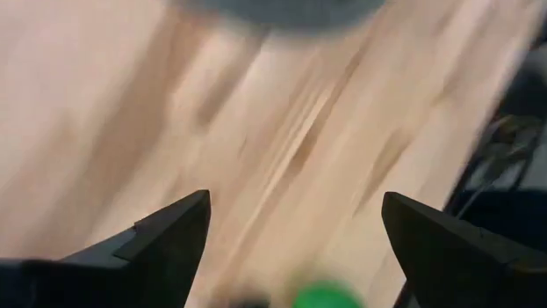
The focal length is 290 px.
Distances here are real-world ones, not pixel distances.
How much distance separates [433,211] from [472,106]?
40.4cm

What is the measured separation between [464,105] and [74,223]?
47.7 cm

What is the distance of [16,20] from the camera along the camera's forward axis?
0.701 feet

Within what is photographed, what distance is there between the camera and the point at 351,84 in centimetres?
32.4

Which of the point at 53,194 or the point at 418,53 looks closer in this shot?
the point at 53,194

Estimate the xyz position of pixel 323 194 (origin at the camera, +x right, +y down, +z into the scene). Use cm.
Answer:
(5.6, 4.6, 31.9)

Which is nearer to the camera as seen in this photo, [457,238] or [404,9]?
[457,238]

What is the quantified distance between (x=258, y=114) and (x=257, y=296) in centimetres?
18.9

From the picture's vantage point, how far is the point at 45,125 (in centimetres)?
22.3

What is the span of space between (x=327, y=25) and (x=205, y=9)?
0.427ft

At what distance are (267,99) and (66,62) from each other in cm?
17.1

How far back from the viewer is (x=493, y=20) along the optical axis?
405mm

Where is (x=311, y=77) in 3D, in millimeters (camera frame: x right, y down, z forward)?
(41, -82, 305)

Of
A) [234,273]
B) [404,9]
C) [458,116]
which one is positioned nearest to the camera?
[234,273]

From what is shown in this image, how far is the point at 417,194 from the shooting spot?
371 millimetres

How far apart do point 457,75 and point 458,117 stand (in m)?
0.06

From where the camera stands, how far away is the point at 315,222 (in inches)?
12.51

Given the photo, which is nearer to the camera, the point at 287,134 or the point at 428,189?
the point at 287,134

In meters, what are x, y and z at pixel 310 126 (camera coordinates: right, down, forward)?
(0.040, -0.030, 0.308)

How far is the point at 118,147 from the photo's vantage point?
243mm

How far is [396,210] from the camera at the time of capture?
3.73 inches

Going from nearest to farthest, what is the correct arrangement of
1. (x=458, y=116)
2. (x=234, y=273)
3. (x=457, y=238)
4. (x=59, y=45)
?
(x=457, y=238) → (x=59, y=45) → (x=234, y=273) → (x=458, y=116)

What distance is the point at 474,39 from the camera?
1.290 ft
